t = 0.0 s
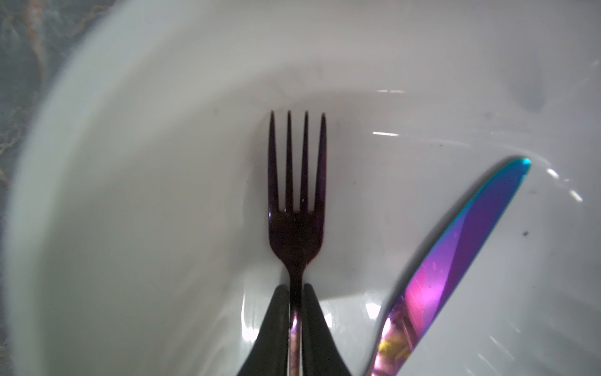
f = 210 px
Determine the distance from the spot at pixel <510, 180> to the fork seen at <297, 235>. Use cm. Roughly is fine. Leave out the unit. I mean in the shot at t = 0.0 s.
9
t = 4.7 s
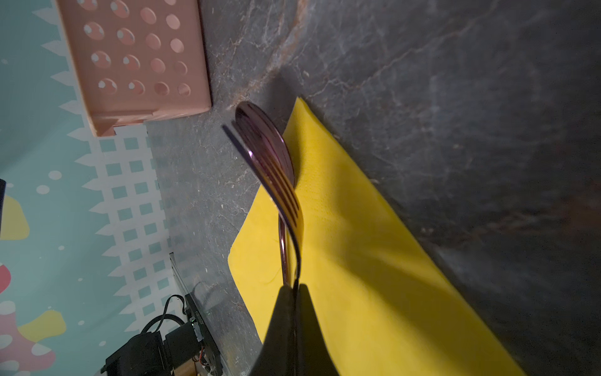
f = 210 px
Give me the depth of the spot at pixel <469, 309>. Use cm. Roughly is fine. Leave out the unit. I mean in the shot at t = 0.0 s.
9
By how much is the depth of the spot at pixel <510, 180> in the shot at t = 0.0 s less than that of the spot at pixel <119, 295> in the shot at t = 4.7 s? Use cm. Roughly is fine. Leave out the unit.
53
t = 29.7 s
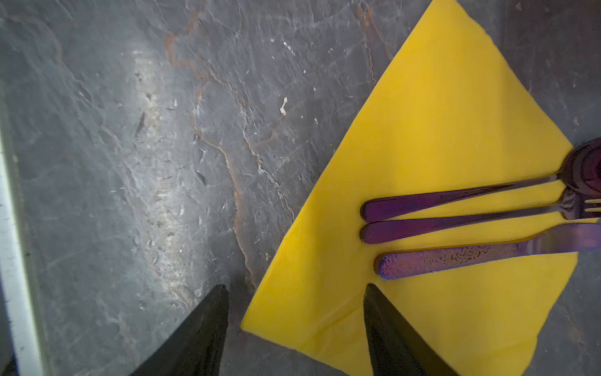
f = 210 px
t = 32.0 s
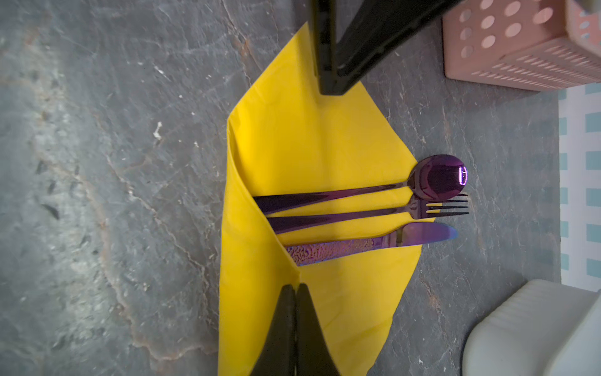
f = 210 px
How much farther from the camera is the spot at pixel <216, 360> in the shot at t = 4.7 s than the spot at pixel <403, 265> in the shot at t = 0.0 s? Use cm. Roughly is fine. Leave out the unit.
29
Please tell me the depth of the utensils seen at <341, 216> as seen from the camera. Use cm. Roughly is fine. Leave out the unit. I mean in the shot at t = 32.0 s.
16
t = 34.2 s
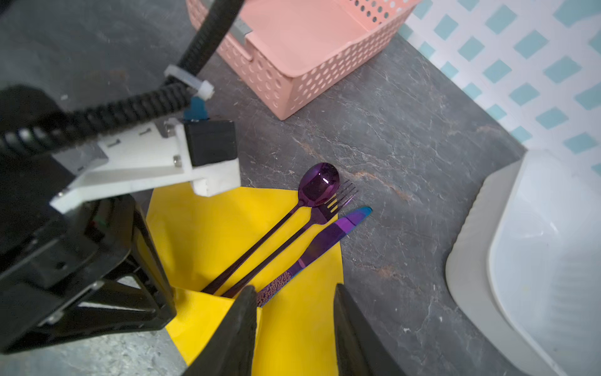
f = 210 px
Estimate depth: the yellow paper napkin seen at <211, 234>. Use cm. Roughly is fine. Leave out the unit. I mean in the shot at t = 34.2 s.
21
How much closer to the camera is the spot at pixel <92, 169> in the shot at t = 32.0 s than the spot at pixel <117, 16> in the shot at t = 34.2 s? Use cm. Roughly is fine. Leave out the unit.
18
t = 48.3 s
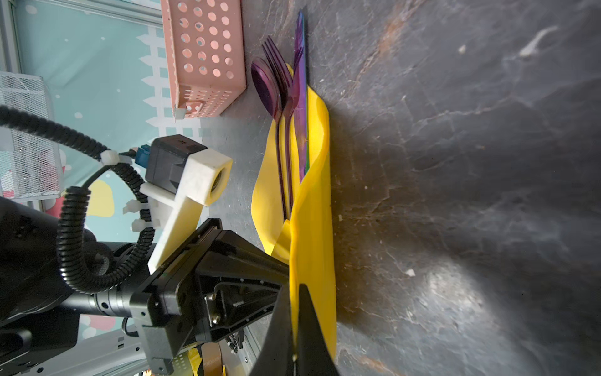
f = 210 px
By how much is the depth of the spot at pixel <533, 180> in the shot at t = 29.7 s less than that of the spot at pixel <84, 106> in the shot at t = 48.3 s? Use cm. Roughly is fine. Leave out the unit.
45
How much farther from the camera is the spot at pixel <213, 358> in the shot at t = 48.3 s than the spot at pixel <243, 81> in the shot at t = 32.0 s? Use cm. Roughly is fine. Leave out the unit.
57
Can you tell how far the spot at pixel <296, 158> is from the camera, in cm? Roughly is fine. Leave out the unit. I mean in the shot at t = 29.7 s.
11
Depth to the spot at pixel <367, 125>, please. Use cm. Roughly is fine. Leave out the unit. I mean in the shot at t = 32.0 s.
17
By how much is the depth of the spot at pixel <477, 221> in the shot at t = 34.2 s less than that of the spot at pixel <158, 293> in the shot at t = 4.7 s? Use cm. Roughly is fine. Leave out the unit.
42
